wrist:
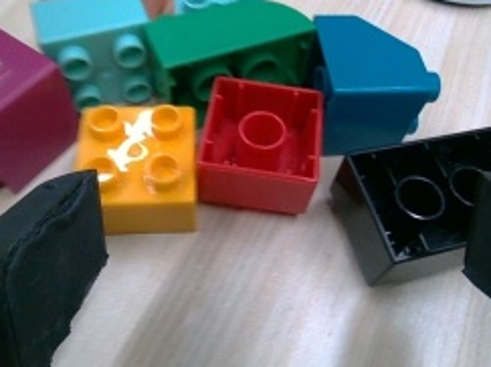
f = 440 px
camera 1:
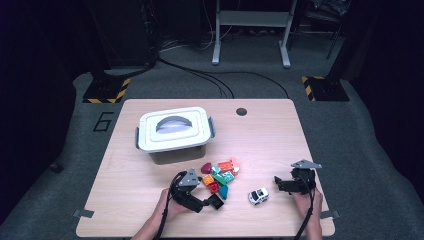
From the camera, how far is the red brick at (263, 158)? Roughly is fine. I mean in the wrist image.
12 centimetres
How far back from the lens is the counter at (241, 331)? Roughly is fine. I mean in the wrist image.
12 centimetres
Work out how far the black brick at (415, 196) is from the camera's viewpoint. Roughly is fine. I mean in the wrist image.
12 centimetres
